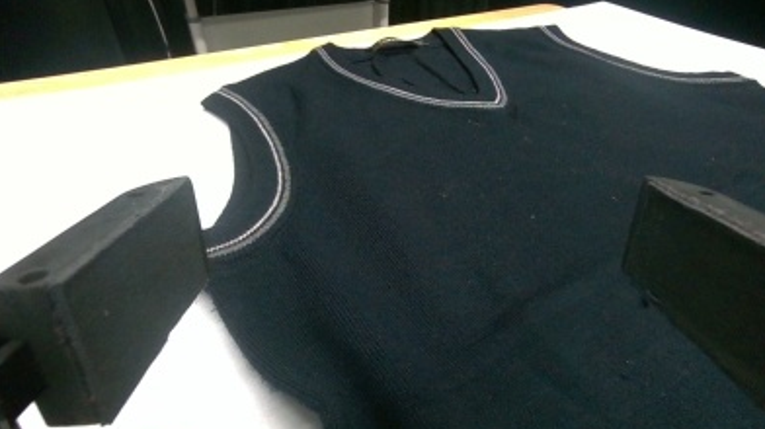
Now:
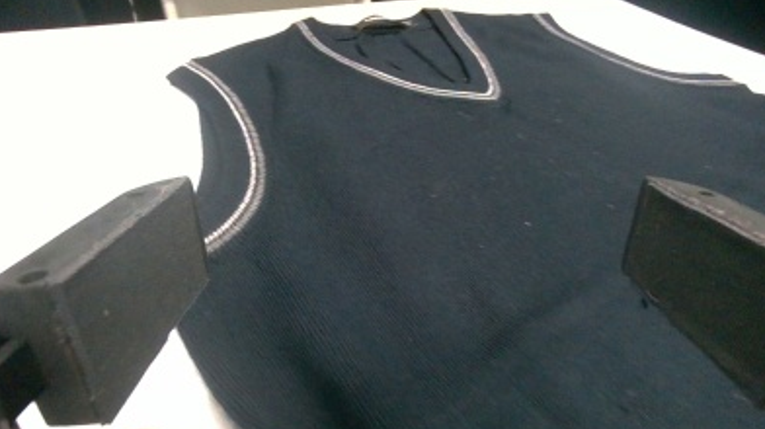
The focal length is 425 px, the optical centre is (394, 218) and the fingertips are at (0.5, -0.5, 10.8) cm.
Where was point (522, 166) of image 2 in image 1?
[528, 166]
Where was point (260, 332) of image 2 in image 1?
[288, 312]
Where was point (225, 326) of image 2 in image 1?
[258, 308]
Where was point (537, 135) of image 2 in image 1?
[543, 137]
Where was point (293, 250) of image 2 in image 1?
[316, 244]
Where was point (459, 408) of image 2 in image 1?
[467, 375]
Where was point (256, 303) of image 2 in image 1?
[285, 289]
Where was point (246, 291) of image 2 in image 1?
[276, 279]
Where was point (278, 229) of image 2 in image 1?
[302, 227]
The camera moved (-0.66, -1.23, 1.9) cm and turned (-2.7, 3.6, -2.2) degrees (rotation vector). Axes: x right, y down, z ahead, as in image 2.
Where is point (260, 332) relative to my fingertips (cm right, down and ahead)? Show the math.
Match in image 1: (288, 312)
Lens distortion: small
Without the rotation = (288, 312) rotated by (2.7, -3.6, 2.2) degrees = (257, 288)
Disparity in y = 288 - 332 = -44 px
Pixels from centre = 288 - 218 = 70 px
Depth = (focal length * move down - pixels from centre * move ahead) / disparity = (425 * (-1.23) - 70 * 1.9) / (-44) = (-522.75 - 133) / (-44) = -655.75 / (-44) = 14.9 cm
Right of the camera = (x - centre x) * depth / focal length = (260 - 394) * 14.9 / 425 = -4.7 cm
Down from the camera = (y - centre y) * depth / focal length = (332 - 218) * 14.9 / 425 = 4.0 cm
Offset = (right, down, depth) - fingertips = (-4.7, 4.0, 14.9) - (0.5, -0.5, 10.8) = (-5.2, 4.5, 4.1) cm
Between the fingers? no
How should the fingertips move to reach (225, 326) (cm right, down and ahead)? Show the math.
Match in image 1: (258, 308)
Lens distortion: small
Without the rotation = (258, 308) rotated by (2.7, -3.6, 2.2) degrees = (226, 283)
Disparity in y = 283 - 326 = -43 px
Pixels from centre = 283 - 218 = 65 px
Depth = (focal length * move down - pixels from centre * move ahead) / disparity = (425 * (-1.23) - 65 * 1.9) / (-43) = (-522.75 - 123.5) / (-43) = -646.25 / (-43) = 15.0 cm
Right of the camera = (x - centre x) * depth / focal length = (225 - 394) * 15.0 / 425 = -6.0 cm
Down from the camera = (y - centre y) * depth / focal length = (326 - 218) * 15.0 / 425 = 3.8 cm
Offset = (right, down, depth) - fingertips = (-6.0, 3.8, 15.0) - (0.5, -0.5, 10.8) = (-6.5, 4.3, 4.2) cm
Between the fingers? no
